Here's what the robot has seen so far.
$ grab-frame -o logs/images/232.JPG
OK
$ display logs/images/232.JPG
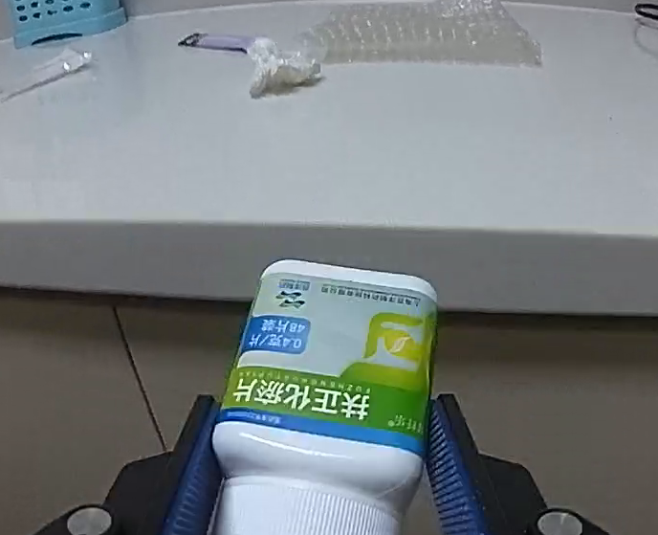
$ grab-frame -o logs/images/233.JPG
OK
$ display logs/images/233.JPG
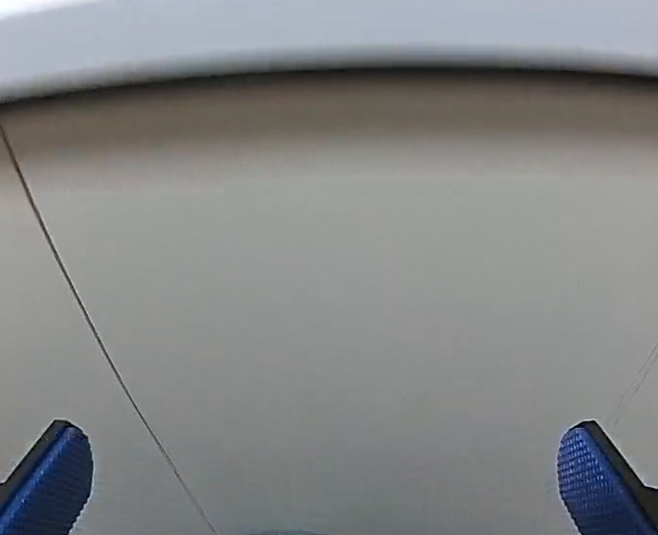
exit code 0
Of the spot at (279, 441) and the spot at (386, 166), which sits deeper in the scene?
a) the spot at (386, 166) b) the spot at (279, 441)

b

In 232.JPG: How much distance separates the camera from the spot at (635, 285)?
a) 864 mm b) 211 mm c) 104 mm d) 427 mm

b

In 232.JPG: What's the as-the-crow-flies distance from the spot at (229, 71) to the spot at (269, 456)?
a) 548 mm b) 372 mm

b

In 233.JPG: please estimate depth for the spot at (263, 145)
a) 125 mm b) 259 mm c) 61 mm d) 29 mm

b

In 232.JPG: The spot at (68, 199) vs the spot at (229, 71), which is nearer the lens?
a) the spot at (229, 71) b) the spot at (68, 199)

b

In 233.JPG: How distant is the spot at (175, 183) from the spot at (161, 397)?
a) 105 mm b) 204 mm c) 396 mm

b

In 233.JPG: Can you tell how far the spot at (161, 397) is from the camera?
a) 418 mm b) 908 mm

a

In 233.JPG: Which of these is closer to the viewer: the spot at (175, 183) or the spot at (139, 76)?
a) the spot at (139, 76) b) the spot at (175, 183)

a

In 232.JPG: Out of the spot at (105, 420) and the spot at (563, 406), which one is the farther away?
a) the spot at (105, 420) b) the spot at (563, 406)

a

